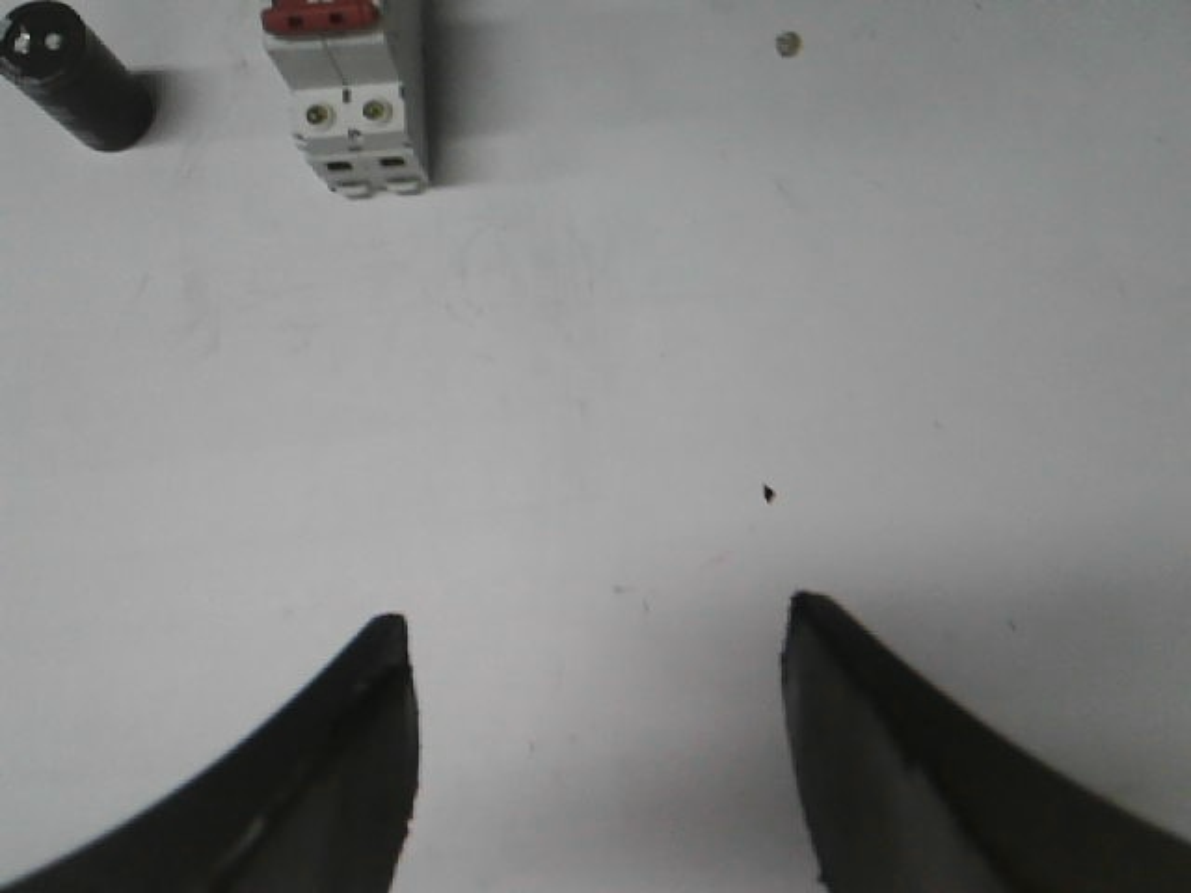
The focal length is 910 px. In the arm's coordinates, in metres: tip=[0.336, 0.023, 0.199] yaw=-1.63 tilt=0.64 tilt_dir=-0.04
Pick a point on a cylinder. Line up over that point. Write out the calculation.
Cylinder: at (51, 54)
Where the gripper would land: (617, 686)
Offset right in the picture ≈ -0.173 m
Offset up in the picture ≈ 0.193 m
Picture right, in the arm's axes = (cos(yaw), sin(yaw)) = (cos(-1.63), sin(-1.63)) = (-0.059, -0.998)
Picture up, in the arm's axes = (-sin(yaw), cos(yaw)) = (0.998, -0.059)
Move = offset right × picture right + offset up × picture up = -0.173 × (-0.059, -0.998) + 0.193 × (0.998, -0.059) = (0.203, 0.161) m
New position = tip + move = (0.336, 0.023) + (0.203, 0.161) = (0.539, 0.184) m
Distance to move = √(0.203² + 0.161²) = 0.259 m
Lined up before moving (within 0.02 m)? 0.259 ≥ 0.02, so no
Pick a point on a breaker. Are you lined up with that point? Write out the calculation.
Breaker: at (345, 56)
Where the gripper would land: (617, 686)
Offset right in the picture ≈ -0.077 m
Offset up in the picture ≈ 0.181 m
Picture right, in the arm's axes = (cos(yaw), sin(yaw)) = (cos(-1.63), sin(-1.63)) = (-0.059, -0.998)
Picture up, in the arm's axes = (-sin(yaw), cos(yaw)) = (0.998, -0.059)
Move = offset right × picture right + offset up × picture up = -0.077 × (-0.059, -0.998) + 0.181 × (0.998, -0.059) = (0.185, 0.066) m
New position = tip + move = (0.336, 0.023) + (0.185, 0.066) = (0.521, 0.089) m
Distance to move = √(0.185² + 0.066²) = 0.196 m
Lined up (within 0.02 m)? 0.196 ≥ 0.02, so no
